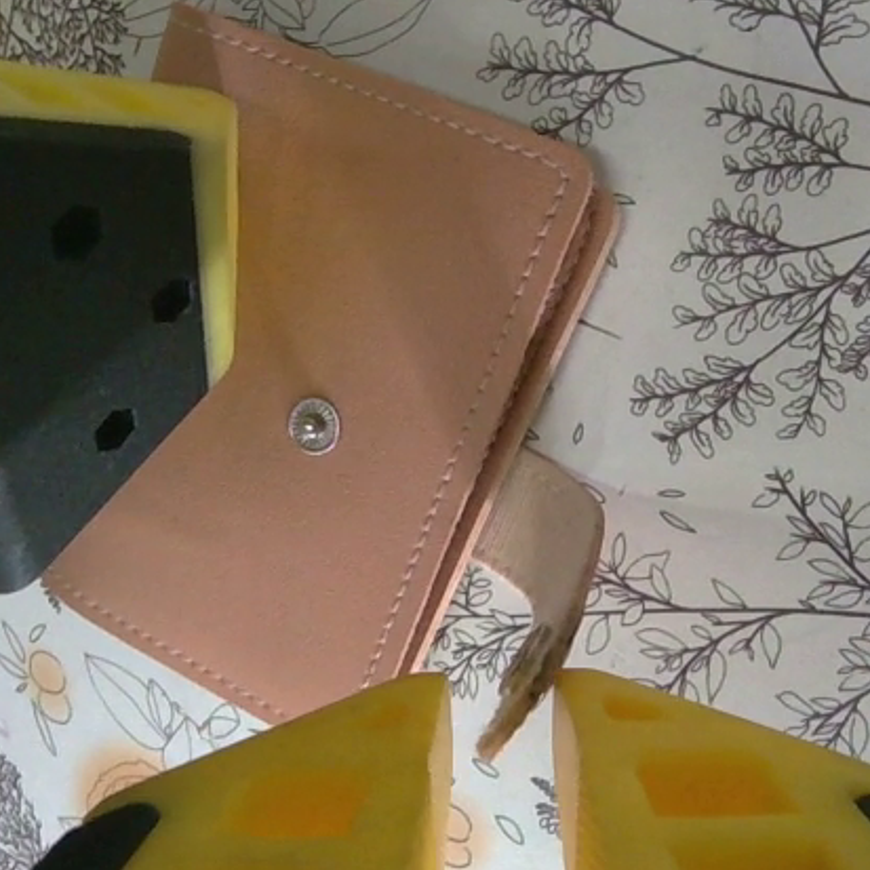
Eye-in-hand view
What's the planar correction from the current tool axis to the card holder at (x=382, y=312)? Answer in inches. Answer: 0.7 inches to the left, then 1.2 inches up
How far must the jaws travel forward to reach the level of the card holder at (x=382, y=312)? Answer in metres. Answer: 0.049 metres
